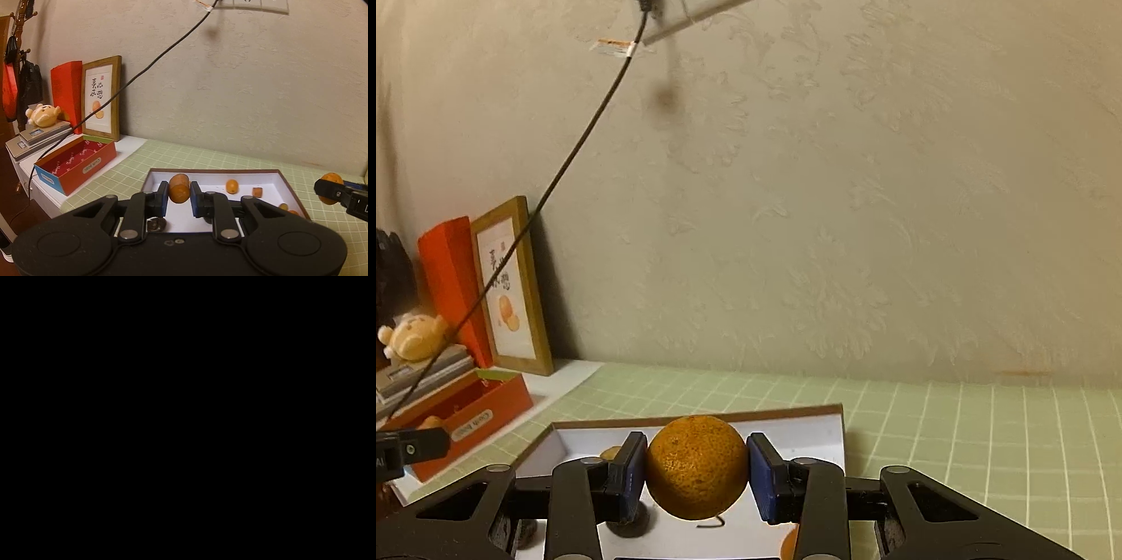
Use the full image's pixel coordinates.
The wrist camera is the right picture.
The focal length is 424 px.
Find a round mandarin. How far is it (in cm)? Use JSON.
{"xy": [697, 468], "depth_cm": 11.8}
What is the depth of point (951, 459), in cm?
31.1
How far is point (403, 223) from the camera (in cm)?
124.6
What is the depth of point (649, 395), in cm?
57.5
